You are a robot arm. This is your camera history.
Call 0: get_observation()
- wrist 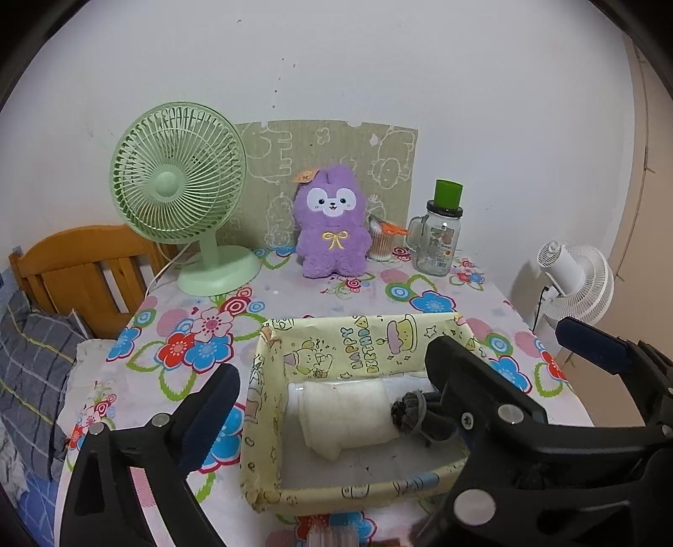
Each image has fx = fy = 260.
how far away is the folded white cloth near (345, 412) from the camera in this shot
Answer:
21.8 cm
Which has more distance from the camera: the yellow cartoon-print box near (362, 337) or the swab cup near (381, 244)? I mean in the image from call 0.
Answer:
the swab cup
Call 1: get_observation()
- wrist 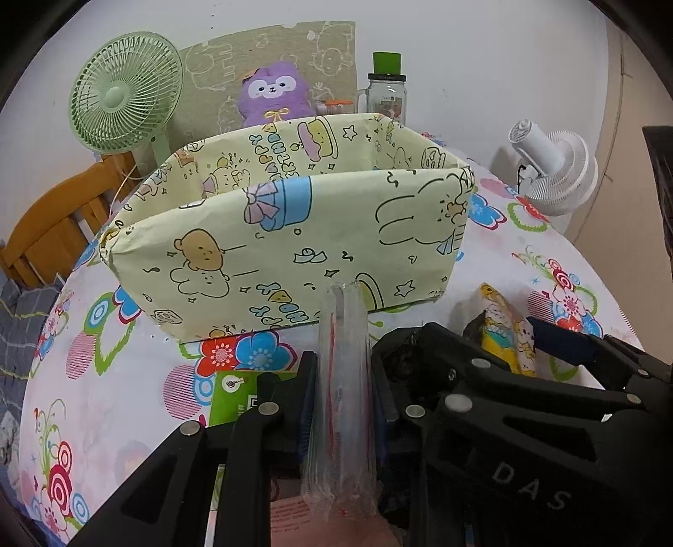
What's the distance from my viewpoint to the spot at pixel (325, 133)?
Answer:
20.3 cm
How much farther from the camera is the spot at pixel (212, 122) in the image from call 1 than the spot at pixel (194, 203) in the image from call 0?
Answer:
14.4 cm
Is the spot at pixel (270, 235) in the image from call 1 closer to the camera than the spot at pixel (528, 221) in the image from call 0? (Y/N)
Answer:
Y
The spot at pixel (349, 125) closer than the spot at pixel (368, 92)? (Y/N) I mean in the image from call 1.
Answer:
Y
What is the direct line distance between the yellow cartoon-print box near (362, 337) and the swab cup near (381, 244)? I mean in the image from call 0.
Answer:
31.7 cm
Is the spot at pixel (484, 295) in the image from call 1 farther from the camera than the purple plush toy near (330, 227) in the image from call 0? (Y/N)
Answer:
N
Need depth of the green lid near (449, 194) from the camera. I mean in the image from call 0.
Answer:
41.4 cm
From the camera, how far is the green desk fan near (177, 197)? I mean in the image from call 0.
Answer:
27.8 cm
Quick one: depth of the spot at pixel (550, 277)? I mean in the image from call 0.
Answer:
54.1 cm
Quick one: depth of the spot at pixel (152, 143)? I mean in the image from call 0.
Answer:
22.8 cm
